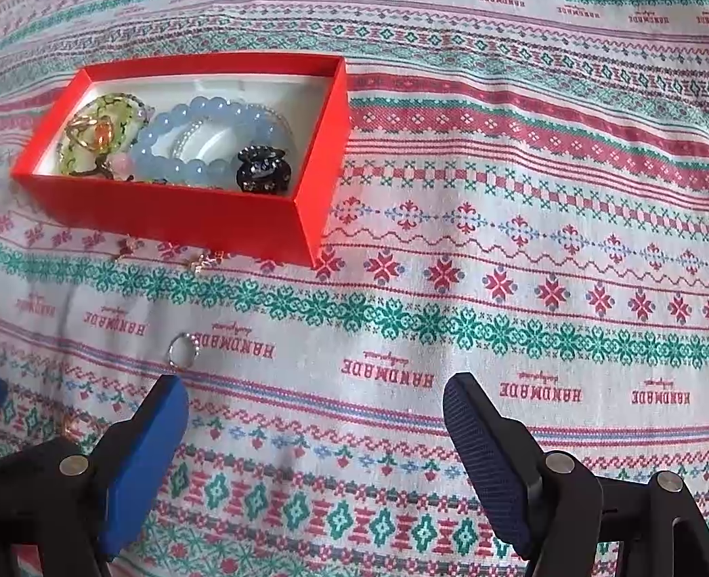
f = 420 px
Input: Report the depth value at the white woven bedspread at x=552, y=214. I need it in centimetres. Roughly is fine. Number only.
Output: 20
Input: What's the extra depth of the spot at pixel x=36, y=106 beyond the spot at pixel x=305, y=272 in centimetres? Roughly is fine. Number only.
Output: 5
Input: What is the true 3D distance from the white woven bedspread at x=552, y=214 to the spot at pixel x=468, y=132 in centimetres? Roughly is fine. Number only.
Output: 7
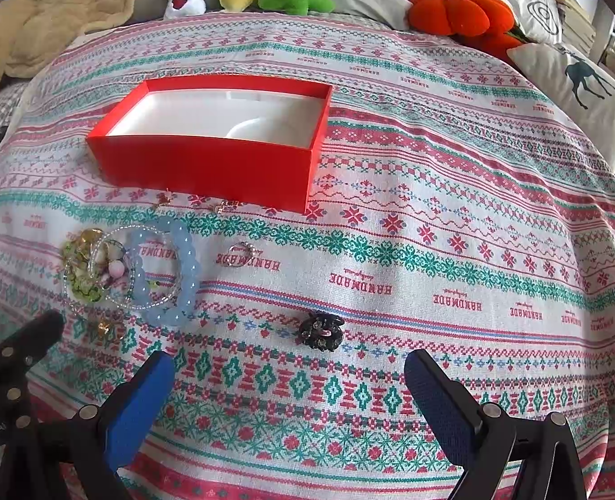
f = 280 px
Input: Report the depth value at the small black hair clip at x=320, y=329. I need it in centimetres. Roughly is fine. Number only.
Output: 14
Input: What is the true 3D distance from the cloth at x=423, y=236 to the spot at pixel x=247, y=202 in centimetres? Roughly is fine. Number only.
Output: 13
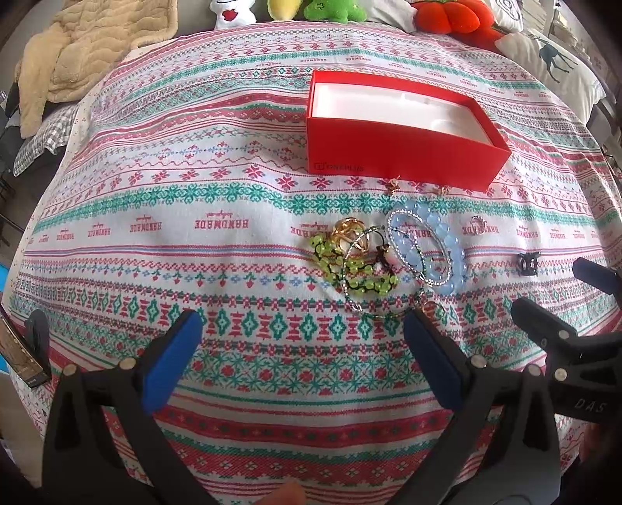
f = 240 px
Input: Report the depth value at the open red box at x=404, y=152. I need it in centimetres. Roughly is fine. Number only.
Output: 16
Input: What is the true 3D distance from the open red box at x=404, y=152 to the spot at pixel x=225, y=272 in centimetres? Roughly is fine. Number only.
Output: 16
